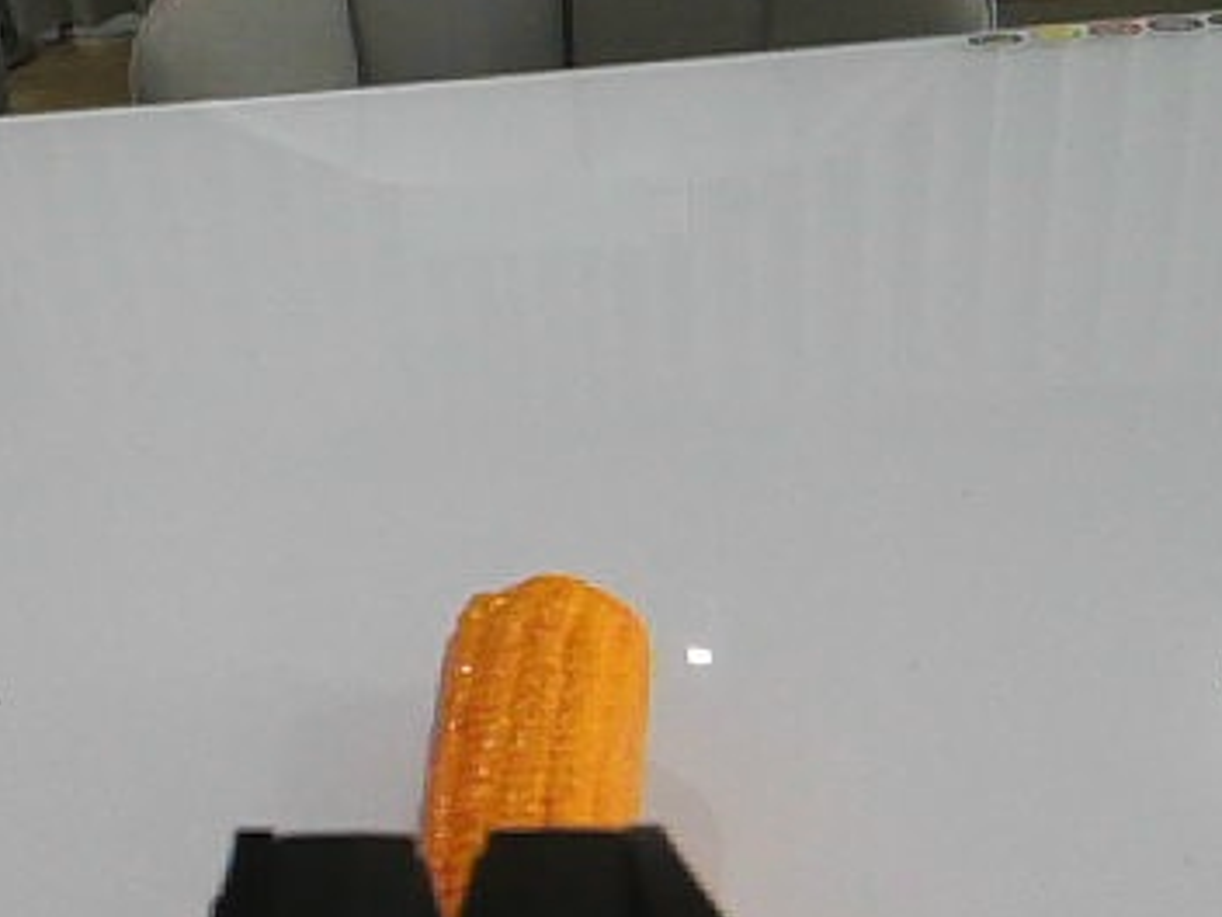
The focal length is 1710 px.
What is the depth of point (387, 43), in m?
1.033
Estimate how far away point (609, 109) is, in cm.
82.1
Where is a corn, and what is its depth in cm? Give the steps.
Pixel: (539, 692)
Opposite edges: (428, 750), (645, 772)
Size in pixels = sqrt((645 - 428)^2 + (772 - 750)^2) = 218 px
Physical size: about 4.6 cm
Depth = focal length * physical size / size in pixels = 1710 * 4.6 / 218 = 36.1 cm
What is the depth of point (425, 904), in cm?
10.9
